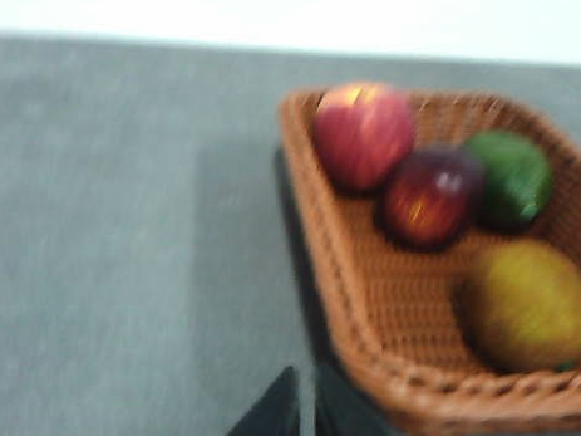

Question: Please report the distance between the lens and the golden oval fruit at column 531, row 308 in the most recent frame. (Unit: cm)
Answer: Somewhere near 25.0 centimetres.

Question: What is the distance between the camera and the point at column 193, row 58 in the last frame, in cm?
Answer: Close to 65.4 centimetres.

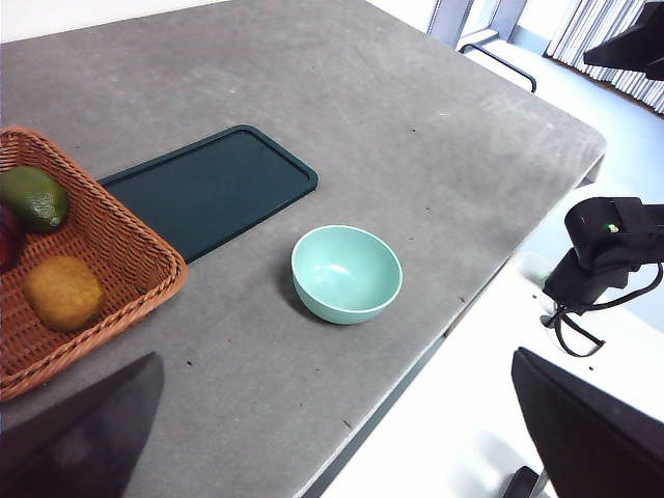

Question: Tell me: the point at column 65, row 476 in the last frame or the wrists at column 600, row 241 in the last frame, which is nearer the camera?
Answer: The point at column 65, row 476 in the last frame is closest.

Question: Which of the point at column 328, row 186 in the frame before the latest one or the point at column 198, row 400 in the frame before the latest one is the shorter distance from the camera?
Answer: Should be the point at column 198, row 400 in the frame before the latest one.

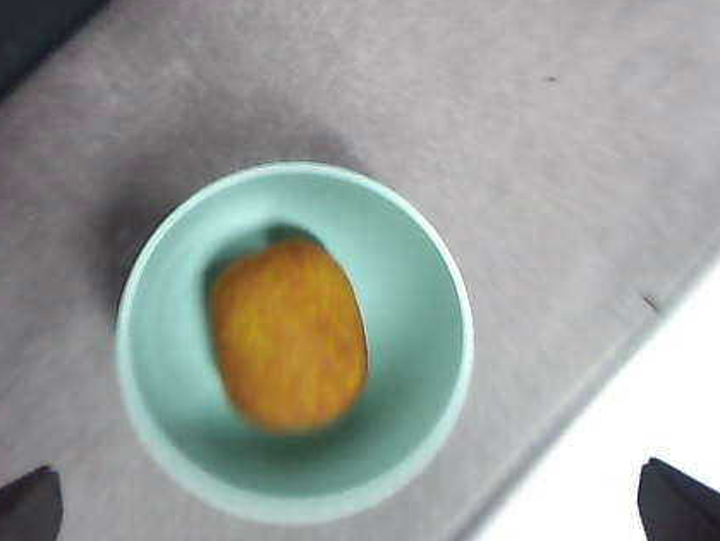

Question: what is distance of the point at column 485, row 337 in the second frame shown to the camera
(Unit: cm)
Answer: Estimated at 53.8 centimetres.

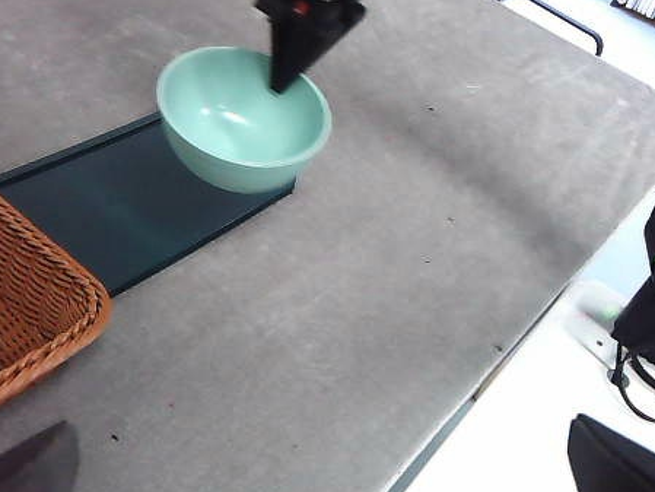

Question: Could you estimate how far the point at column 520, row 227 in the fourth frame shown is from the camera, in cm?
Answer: I'd estimate 69.6 centimetres.

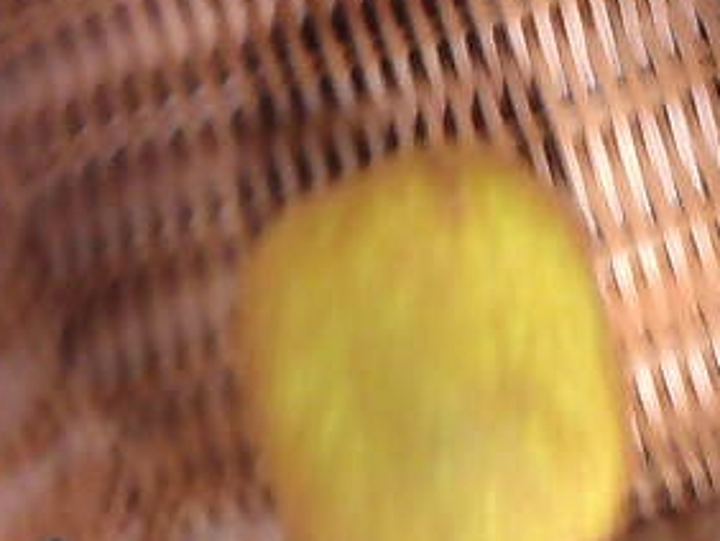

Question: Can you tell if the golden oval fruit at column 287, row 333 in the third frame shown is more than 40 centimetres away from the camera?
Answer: no

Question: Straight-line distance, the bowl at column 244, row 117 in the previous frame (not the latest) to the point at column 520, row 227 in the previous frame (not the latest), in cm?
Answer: Around 30.5 centimetres, point to point.

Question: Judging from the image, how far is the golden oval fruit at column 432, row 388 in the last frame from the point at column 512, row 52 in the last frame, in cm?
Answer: Around 7.3 centimetres.

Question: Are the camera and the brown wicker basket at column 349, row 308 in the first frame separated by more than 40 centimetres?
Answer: no

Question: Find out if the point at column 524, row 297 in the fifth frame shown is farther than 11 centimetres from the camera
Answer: yes

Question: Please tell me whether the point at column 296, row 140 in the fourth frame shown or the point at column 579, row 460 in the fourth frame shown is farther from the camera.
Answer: The farther one is the point at column 296, row 140 in the fourth frame shown.

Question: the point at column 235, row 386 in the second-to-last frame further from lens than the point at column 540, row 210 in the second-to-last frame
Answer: no

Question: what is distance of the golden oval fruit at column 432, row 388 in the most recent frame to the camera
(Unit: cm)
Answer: The camera is 16.8 centimetres from the golden oval fruit at column 432, row 388 in the most recent frame.

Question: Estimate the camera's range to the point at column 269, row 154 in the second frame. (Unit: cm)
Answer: Estimated at 68.5 centimetres.

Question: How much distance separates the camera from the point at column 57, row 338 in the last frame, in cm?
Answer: Close to 21.3 centimetres.

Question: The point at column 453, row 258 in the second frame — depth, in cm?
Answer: About 62.0 centimetres.

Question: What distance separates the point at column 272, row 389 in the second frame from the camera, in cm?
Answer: 44.5 centimetres or so.

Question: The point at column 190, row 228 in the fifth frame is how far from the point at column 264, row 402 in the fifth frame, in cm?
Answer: Around 4.9 centimetres, point to point.

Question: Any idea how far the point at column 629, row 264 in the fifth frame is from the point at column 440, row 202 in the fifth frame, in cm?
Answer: I'd say 5.9 centimetres.

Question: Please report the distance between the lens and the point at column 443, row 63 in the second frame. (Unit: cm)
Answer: Its depth is about 102.3 centimetres.

